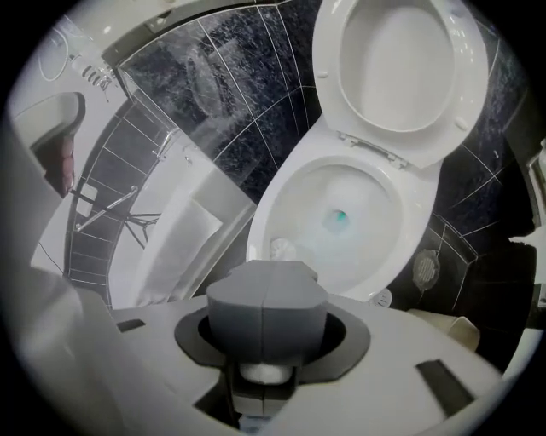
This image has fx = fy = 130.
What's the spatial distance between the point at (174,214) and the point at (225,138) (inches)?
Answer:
13.9
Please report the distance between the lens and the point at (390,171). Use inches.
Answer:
9.7
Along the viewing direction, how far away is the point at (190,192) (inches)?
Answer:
17.5
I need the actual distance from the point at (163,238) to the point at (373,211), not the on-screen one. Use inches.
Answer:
30.2
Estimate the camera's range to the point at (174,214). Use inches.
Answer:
17.4
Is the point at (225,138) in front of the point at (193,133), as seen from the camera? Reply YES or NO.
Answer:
NO.
